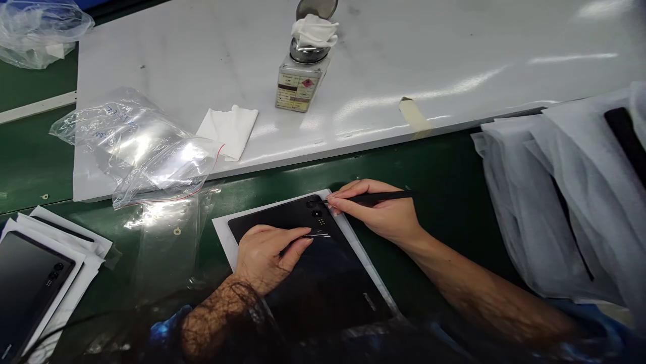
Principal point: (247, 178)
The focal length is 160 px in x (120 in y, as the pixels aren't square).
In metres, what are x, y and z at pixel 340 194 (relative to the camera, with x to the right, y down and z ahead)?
(0.121, 0.027, 0.209)

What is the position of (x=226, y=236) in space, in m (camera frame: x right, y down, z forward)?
(-0.035, 0.125, 0.259)

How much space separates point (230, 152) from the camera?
0.812 ft

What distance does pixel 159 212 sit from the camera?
11.21 inches

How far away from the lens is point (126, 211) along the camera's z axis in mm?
295

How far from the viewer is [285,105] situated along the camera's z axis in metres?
0.242

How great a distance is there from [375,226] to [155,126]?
35.7 centimetres

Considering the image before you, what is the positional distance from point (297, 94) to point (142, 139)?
0.247 metres

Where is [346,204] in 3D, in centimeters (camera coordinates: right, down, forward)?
(12.4, 4.4, 20.1)

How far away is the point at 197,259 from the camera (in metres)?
0.265

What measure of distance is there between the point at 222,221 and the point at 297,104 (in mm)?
264

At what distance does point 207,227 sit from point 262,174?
15.2 cm

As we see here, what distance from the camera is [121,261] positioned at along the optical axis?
0.285m

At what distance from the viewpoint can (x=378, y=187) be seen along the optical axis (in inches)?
7.50

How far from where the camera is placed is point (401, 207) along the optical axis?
0.597 feet

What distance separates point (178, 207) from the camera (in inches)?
11.11
